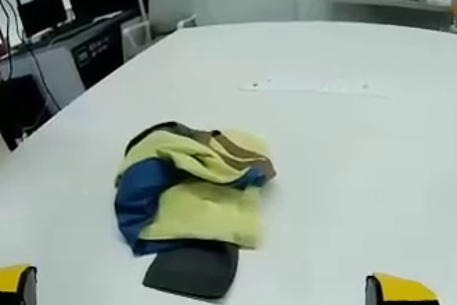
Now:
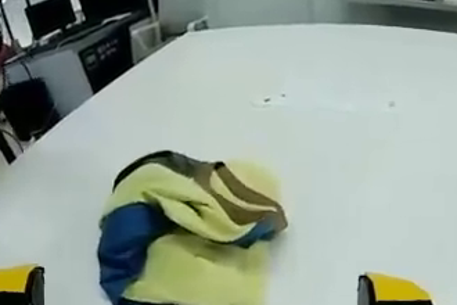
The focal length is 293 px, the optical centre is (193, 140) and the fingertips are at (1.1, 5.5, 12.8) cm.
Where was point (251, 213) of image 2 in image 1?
[245, 163]
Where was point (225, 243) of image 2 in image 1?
[225, 184]
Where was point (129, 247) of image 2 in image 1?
[145, 195]
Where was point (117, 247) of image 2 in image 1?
[134, 196]
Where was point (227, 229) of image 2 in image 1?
[227, 172]
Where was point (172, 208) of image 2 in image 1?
[182, 160]
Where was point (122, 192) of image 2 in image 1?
[136, 153]
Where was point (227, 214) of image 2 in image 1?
[226, 163]
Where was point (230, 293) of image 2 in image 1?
[232, 224]
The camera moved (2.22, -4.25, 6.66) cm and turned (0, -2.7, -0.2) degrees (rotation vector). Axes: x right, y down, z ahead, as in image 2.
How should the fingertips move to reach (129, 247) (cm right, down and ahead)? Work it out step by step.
In image 1: (145, 195)
Lens distortion: too large to triangulate
Depth ≈ 27.4 cm
Right of the camera ≈ -6.4 cm
Down from the camera ≈ 10.7 cm
From the fingertips = (right, down, depth) − fingertips = (-6.4, 10.7, 27.4) − (1.1, 5.5, 12.8) = (-7.5, 5.2, 14.6) cm
If I closed now, would that point be between the fingertips? no
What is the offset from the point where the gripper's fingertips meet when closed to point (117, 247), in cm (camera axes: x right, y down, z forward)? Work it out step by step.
In image 1: (134, 196)
Lens distortion: too large to triangulate
Depth ≈ 27.2 cm
Right of the camera ≈ -7.7 cm
Down from the camera ≈ 10.7 cm
From the fingertips = (right, down, depth) − fingertips = (-7.7, 10.7, 27.2) − (1.1, 5.5, 12.8) = (-8.8, 5.2, 14.4) cm
If I closed now, would that point be between the fingertips? no
